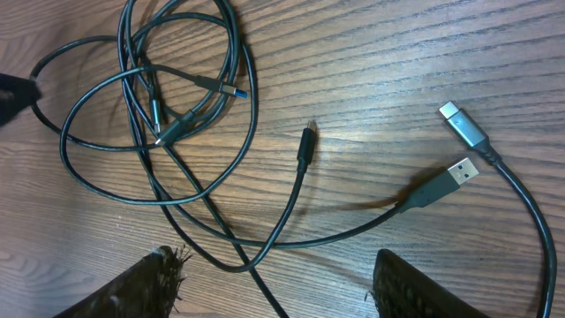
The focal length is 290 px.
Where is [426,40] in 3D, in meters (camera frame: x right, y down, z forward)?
(0.086, -0.069, 0.168)

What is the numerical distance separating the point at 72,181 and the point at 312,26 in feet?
1.034

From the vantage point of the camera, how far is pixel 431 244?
0.181 metres

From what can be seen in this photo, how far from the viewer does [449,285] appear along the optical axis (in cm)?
17.9

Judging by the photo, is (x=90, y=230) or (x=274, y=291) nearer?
(x=274, y=291)

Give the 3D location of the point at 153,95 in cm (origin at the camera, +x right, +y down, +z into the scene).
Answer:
(-11.2, -5.4, 25.1)

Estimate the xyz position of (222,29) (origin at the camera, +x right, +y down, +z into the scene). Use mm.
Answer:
(-45, -100, 222)

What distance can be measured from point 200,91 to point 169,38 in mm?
56

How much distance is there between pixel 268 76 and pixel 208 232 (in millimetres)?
144

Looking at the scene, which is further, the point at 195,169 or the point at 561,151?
the point at 195,169

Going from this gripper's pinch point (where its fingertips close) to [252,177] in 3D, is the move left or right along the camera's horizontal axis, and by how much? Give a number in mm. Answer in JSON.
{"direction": "left", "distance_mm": 21}

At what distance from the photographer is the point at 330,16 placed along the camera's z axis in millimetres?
188

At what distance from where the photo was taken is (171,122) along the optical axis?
255 millimetres

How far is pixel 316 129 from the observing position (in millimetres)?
202

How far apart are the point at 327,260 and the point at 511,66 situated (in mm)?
165

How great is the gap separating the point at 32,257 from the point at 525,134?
546mm

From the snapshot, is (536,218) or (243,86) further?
(243,86)

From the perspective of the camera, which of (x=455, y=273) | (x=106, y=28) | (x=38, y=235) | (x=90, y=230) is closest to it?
(x=455, y=273)

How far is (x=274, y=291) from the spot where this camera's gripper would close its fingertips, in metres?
0.158

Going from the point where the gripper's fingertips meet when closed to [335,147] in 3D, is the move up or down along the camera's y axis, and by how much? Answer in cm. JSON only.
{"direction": "up", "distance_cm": 4.1}

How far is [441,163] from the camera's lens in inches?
6.80

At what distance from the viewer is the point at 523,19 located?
0.488 ft

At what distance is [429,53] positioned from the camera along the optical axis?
6.61 inches

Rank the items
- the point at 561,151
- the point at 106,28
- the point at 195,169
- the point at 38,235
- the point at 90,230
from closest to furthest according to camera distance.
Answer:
the point at 561,151 < the point at 195,169 < the point at 106,28 < the point at 90,230 < the point at 38,235

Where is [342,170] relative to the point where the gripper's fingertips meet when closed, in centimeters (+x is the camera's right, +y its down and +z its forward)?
(4.3, -2.6, 10.4)

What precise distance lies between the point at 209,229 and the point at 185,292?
0.081 meters

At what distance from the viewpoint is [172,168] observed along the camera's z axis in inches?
10.32
